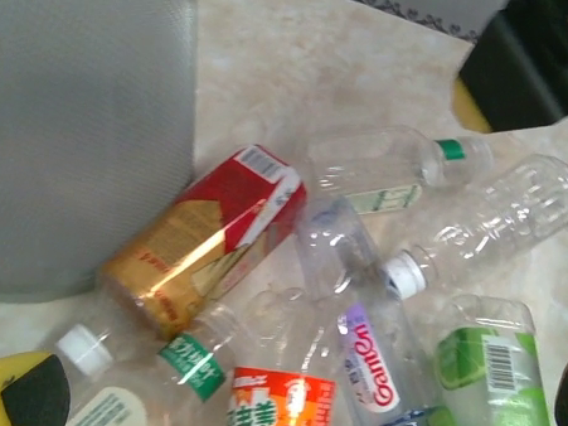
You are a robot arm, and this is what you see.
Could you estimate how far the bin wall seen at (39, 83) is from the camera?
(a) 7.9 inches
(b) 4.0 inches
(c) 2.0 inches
a
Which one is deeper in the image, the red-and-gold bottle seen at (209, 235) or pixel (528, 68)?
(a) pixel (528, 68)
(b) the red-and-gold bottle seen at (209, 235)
b
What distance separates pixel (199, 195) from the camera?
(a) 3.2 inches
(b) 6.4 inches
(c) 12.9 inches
c
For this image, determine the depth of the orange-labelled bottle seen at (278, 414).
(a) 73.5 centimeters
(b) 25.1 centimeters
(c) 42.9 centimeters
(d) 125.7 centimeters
b
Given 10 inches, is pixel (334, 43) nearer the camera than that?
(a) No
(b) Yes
a
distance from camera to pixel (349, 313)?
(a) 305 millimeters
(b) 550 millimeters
a
